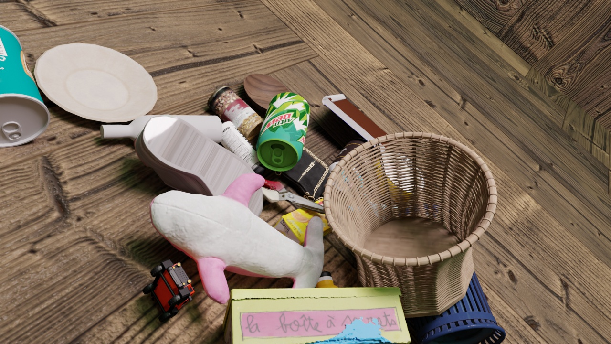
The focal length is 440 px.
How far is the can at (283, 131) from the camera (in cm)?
81.3
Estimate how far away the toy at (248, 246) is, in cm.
63.2
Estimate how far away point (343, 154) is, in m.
0.879
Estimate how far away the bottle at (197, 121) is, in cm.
73.4
